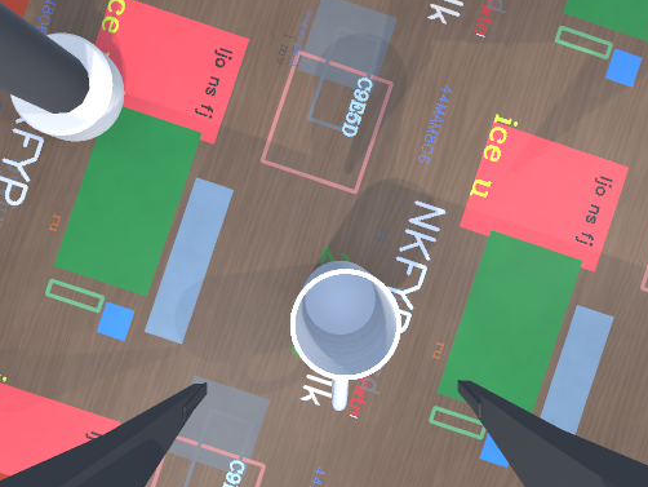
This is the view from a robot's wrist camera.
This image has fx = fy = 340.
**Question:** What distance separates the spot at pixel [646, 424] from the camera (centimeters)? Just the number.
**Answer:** 31.1

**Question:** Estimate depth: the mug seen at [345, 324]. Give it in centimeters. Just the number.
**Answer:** 31.0

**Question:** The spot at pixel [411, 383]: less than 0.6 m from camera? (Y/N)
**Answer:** Y

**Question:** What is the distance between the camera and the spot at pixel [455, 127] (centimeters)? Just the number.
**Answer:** 31.2

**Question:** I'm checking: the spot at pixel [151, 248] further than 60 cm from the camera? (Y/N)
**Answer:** N

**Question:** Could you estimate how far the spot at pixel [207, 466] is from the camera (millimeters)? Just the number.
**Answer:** 316

